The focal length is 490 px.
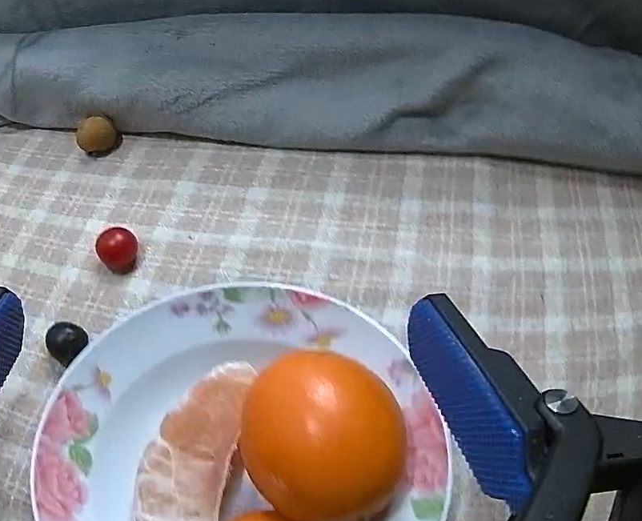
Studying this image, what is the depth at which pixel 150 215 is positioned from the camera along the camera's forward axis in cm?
30.3

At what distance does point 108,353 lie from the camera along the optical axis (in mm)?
219

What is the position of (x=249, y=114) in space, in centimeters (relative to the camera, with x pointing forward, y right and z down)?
(31.7, -4.7, -9.7)

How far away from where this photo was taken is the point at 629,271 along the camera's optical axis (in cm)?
27.2

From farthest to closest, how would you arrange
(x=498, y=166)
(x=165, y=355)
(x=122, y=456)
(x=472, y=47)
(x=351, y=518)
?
(x=498, y=166), (x=472, y=47), (x=165, y=355), (x=122, y=456), (x=351, y=518)

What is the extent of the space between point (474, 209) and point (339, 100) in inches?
4.43

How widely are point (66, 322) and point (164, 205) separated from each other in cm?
10.3

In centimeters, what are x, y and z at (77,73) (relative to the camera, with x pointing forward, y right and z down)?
(30.4, -17.3, -13.2)

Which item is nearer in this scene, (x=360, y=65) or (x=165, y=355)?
(x=165, y=355)

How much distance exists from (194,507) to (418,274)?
0.169 meters

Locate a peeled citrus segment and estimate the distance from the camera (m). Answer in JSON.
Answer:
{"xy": [186, 478], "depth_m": 0.190}

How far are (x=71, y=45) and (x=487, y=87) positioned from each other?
0.297 metres

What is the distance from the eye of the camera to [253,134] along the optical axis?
0.325m

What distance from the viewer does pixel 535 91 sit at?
0.285 metres

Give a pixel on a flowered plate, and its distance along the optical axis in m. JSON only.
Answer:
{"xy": [82, 454], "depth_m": 0.197}

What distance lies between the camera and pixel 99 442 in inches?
8.04

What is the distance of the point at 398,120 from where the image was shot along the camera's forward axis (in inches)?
12.25

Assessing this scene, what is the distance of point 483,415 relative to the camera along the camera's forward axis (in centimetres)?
8.5

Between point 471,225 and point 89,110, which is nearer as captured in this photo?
point 471,225
